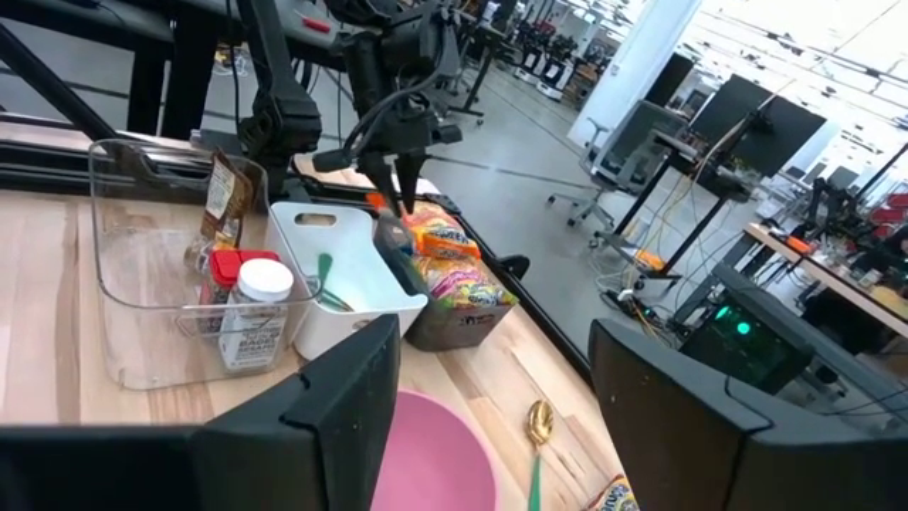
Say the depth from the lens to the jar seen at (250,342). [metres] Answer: 0.414 meters.
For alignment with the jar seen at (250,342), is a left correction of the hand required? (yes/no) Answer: Yes.
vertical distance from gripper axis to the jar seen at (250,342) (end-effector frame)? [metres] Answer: 0.160 meters down.
